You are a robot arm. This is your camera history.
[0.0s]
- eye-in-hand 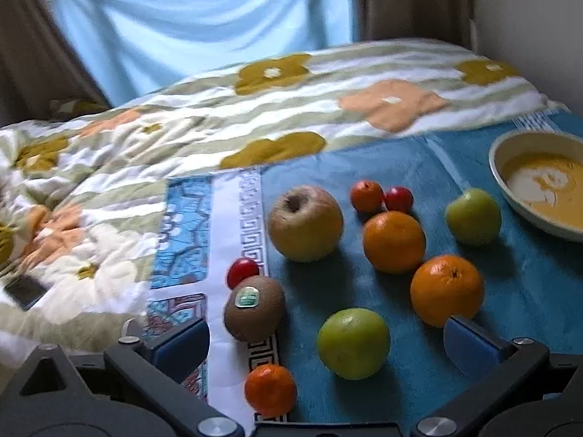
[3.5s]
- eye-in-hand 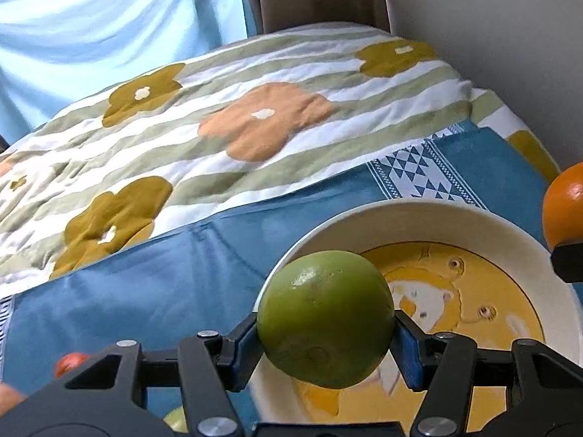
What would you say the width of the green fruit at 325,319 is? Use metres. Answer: Looks like 0.048 metres.
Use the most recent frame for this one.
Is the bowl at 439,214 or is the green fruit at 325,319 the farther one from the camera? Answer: The bowl sits farther back.
